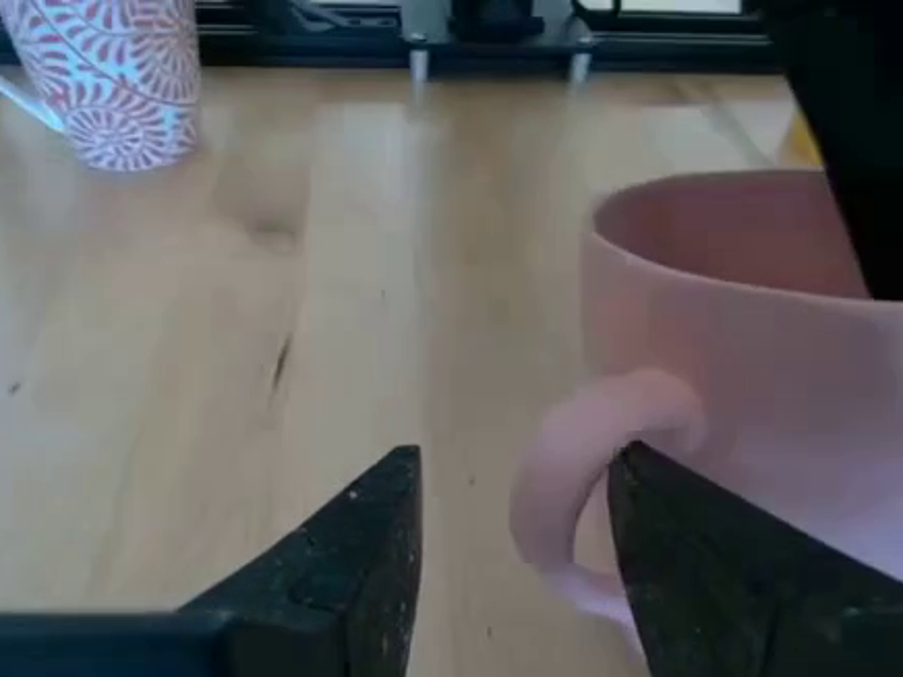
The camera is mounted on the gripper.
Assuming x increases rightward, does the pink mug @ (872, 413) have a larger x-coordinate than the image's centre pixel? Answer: yes
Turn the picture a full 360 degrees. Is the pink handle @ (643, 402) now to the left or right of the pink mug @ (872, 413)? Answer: left
